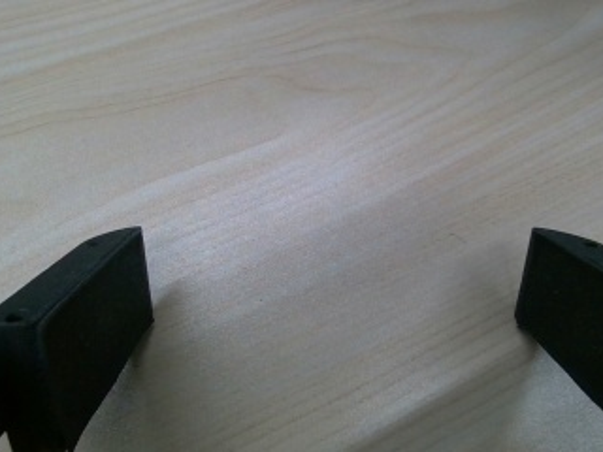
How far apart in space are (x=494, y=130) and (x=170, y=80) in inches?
4.56

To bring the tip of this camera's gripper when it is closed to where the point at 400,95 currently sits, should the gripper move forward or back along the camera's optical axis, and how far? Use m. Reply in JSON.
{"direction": "forward", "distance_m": 0.033}

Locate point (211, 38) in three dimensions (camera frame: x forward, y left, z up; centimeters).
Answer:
(16.0, 3.5, 7.4)

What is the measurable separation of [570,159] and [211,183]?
11.7 cm

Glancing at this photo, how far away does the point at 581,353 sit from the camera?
0.070 m

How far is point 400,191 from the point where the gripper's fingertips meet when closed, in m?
0.032

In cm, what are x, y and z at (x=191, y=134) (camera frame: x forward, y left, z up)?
(13.6, 3.7, 3.0)

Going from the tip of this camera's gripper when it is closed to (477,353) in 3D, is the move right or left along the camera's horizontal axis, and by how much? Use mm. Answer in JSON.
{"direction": "right", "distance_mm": 36}

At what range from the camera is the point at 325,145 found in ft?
0.444

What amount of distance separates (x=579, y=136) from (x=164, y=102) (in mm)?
143

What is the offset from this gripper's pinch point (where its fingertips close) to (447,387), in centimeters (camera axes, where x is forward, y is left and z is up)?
(-1.4, -2.7, -3.2)

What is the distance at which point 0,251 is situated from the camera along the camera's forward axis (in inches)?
4.44

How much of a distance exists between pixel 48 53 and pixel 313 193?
4.68 inches

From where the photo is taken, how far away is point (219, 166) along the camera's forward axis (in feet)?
0.427

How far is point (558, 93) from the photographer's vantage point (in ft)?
0.490

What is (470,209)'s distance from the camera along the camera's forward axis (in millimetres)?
125

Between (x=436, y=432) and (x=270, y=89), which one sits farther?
(x=270, y=89)

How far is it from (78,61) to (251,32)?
0.219ft

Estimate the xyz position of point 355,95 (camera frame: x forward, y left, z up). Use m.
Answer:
(0.146, -0.019, 0.047)

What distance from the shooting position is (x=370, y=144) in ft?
0.446

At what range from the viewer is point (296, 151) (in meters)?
0.134

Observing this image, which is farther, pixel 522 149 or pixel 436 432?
pixel 522 149

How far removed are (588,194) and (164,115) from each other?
0.140 m

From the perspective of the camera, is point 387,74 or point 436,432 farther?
point 387,74

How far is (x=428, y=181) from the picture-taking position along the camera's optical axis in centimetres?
12.9
